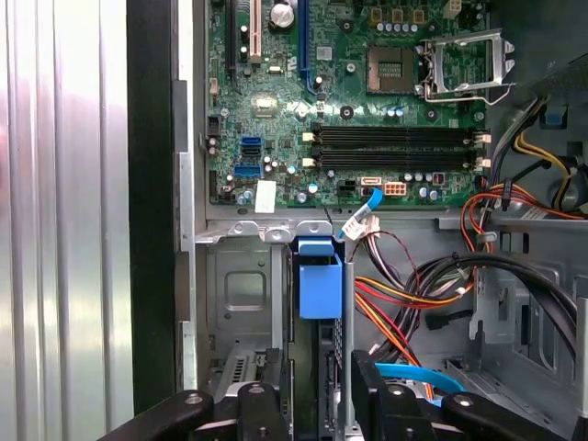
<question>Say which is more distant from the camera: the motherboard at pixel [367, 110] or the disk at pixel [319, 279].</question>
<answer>The motherboard</answer>
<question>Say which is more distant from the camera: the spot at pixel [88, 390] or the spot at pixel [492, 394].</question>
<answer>The spot at pixel [88, 390]</answer>
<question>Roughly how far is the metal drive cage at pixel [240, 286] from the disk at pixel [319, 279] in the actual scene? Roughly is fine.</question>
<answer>168 mm</answer>
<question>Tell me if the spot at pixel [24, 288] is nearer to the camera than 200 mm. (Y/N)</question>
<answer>N</answer>
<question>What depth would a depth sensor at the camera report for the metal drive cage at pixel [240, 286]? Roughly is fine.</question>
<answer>331 mm</answer>
